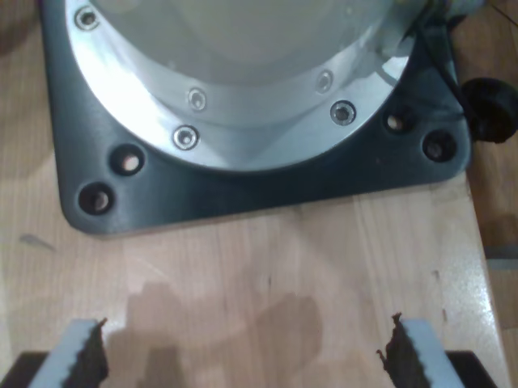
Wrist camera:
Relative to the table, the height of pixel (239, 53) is 5.6cm.
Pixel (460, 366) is 6.6cm above the table.
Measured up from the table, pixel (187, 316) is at 0.0cm.
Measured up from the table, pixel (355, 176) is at 0.0cm.
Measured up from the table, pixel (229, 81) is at 3.9cm.
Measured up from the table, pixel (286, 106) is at 1.9cm.
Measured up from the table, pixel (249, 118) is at 1.6cm.
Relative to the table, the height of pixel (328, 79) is 2.0cm.
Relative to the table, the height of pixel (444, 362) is 6.6cm.
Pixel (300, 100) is 1.9cm above the table.
